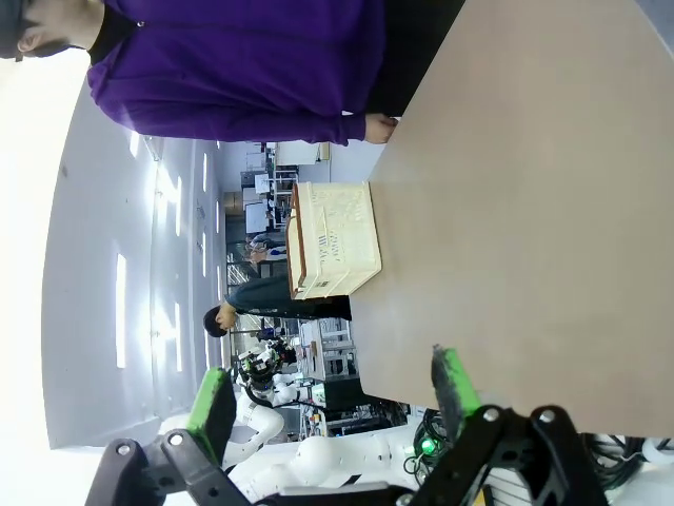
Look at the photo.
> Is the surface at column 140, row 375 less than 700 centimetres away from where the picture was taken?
Yes
